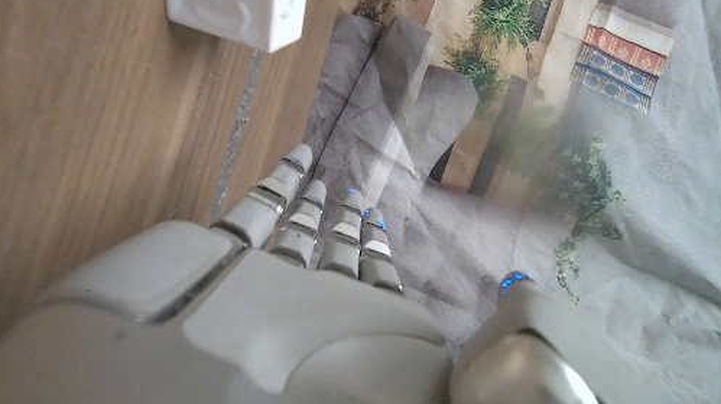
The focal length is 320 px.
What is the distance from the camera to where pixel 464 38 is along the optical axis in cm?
52.0

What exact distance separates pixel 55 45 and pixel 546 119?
58.4 centimetres

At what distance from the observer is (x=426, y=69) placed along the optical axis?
1.723 feet

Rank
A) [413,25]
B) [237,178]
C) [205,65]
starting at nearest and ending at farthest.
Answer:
[205,65] → [237,178] → [413,25]

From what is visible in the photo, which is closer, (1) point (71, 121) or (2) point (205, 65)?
(1) point (71, 121)

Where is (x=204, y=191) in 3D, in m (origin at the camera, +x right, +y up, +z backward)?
(-0.118, 0.008, -0.246)

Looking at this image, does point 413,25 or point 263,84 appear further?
point 413,25

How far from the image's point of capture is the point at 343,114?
1.785 ft

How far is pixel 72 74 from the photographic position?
12.0 centimetres

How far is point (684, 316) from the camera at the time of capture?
54.7cm

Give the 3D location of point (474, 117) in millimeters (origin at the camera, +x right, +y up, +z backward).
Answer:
(188, 129, -526)

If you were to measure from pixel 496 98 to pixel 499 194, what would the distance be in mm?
147

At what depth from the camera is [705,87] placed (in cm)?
53.4

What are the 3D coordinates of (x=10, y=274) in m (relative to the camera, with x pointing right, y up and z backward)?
(-0.125, -0.024, -0.119)

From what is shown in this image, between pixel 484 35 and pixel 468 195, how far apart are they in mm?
246

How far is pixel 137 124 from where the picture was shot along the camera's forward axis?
0.16m

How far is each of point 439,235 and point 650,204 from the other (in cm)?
35.1

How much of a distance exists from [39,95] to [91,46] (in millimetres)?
26

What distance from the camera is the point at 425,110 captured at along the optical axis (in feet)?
1.77

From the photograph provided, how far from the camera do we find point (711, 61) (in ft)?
1.75

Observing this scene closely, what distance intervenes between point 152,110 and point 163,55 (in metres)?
0.03

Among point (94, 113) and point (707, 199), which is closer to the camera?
point (94, 113)

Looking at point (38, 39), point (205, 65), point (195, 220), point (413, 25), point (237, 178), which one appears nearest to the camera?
point (38, 39)
